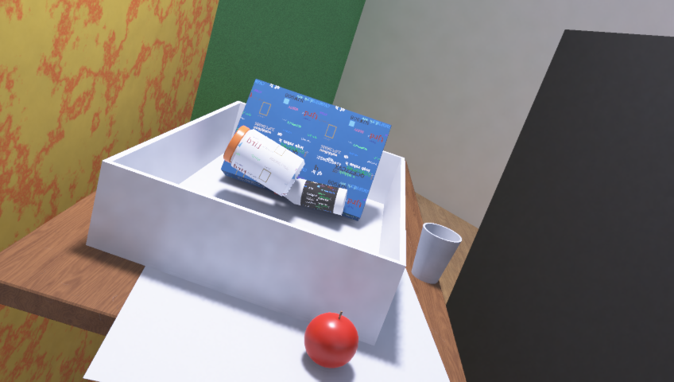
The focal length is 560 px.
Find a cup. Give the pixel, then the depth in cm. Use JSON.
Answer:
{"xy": [434, 251], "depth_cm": 93.8}

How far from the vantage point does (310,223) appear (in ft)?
3.408

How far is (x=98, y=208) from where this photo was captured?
2.343 ft

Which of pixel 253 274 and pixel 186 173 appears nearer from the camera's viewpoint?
pixel 253 274

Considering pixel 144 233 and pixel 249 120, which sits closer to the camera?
pixel 144 233

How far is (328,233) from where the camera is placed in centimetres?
102.0

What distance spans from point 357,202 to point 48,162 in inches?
21.76

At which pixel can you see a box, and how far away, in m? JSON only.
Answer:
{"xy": [318, 140], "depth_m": 1.095}

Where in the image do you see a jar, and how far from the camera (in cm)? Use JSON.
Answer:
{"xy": [263, 160], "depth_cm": 96.1}

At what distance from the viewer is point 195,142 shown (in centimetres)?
102.7

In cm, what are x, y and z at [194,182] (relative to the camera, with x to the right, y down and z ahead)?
(-26.8, -1.6, 104.4)

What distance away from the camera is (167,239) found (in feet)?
2.346

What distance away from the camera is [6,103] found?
0.782 meters

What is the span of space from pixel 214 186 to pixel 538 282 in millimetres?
784

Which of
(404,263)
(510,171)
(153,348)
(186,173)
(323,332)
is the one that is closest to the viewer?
(153,348)

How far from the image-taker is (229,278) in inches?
28.38

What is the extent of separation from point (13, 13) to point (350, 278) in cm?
56.1

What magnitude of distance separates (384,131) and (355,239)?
0.225m

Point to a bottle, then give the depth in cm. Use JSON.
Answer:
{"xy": [317, 196], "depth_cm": 102.4}

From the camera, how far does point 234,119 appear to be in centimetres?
126.1

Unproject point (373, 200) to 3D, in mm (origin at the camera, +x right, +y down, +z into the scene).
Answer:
(84, 23, 1286)
